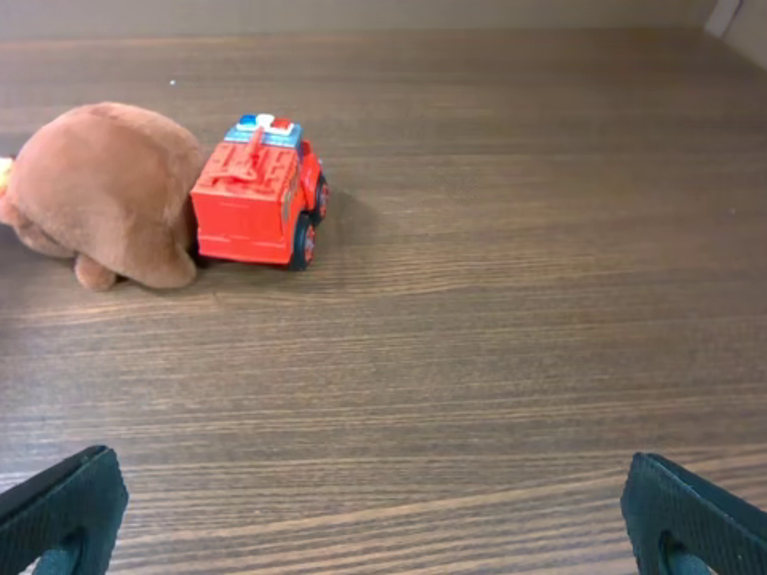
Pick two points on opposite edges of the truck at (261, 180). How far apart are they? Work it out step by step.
Physical size ≈ 8.7 cm
Endpoints: (250, 262), (271, 114)
Size in the image = √((271 - 250)² + (262 - 114)²) = 149 px
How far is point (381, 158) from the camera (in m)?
0.403
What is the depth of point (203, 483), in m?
0.225
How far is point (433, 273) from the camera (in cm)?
32.0
